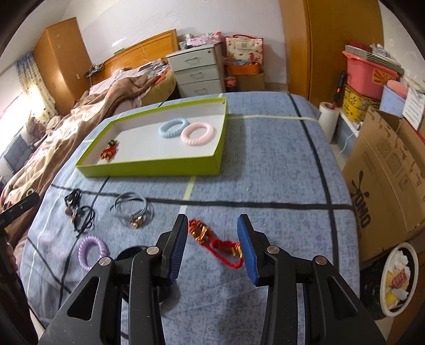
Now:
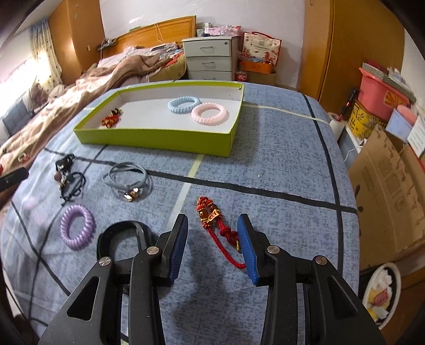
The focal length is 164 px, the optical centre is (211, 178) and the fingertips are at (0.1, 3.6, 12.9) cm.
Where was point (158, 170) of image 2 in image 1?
[157, 196]
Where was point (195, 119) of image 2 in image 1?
[185, 142]
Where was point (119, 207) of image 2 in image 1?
[128, 234]
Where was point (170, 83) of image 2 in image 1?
[157, 107]
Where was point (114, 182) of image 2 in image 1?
[120, 213]
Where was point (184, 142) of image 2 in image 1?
[176, 168]
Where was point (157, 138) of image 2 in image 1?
[151, 168]
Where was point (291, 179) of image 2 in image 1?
[279, 187]
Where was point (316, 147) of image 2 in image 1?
[303, 149]
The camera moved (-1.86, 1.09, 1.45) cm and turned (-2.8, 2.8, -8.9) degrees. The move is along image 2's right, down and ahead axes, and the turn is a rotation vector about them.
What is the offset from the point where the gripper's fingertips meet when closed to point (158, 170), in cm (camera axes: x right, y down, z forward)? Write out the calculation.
In image 1: (157, 196)
Lens distortion: too large to triangulate
Estimated depth ≈ 17.0 cm
Right of the camera = (x − centre x) × depth / focal length = (158 − 211) × 17.0 / 164 = -5.5 cm
Down from the camera = (y − centre y) × depth / focal length = (170 − 178) × 17.0 / 164 = -0.8 cm
From the fingertips = (right, down, depth) − fingertips = (-5.5, -0.8, 17.0) − (0.1, 3.6, 12.9) = (-5.6, -4.4, 4.1) cm
Between the fingers? no
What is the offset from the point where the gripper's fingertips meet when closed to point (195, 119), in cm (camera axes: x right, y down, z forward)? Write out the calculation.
In image 1: (185, 142)
Lens distortion: small
With the camera's turn undone = (185, 142) rotated by (2.8, -2.8, 8.9) degrees = (183, 129)
Parallax in x = 183 − 195 = -12 px
Pixels from centre = 183 − 211 = -28 px
Depth = (focal length × move right − pixels from centre × move ahead) / parallax = (164 × (-1.86) − (-28) × 1.45) / (-12) = (-305.04 − (-40.6)) / (-12) = -264.44 / (-12) = 22.0 cm
Right of the camera ≈ -2.2 cm
Down from the camera ≈ -8.3 cm
From the fingertips = (right, down, depth) − fingertips = (-2.2, -8.3, 22.0) − (0.1, 3.6, 12.9) = (-2.3, -11.9, 9.1) cm
Between the fingers? no
